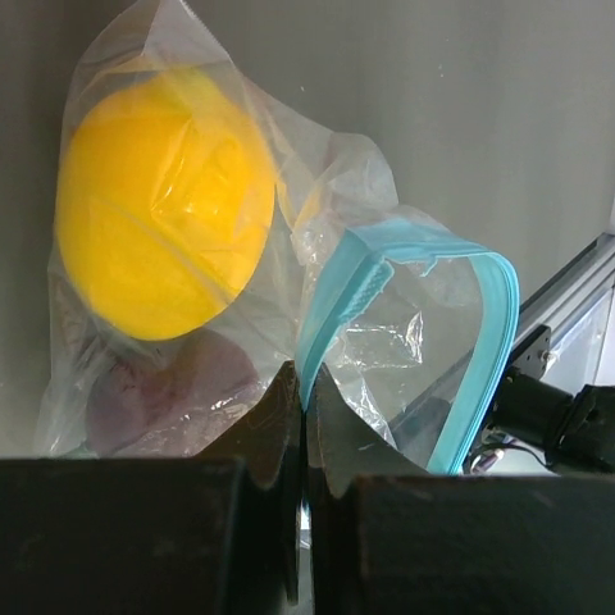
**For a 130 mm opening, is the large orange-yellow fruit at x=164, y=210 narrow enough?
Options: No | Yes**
Yes

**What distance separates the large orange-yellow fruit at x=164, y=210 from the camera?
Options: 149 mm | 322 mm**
149 mm

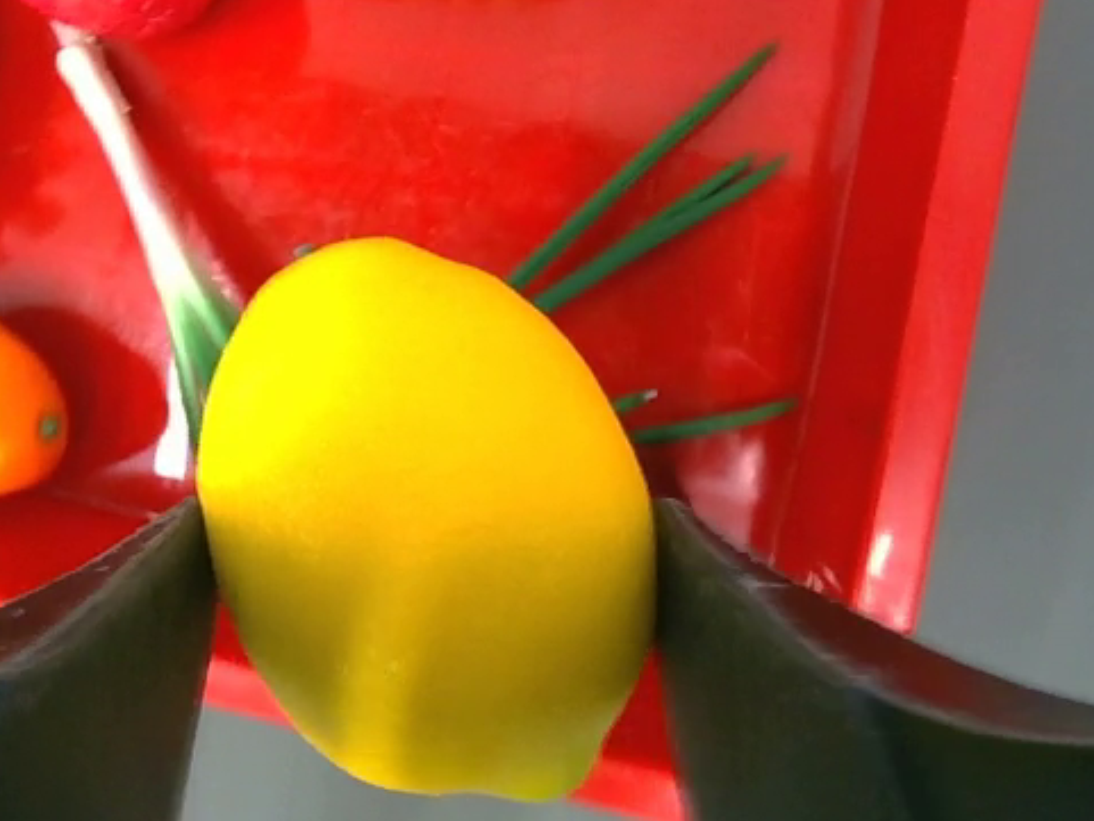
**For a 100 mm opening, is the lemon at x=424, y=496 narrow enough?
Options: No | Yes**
Yes

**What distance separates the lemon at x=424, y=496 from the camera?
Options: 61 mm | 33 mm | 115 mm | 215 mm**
115 mm

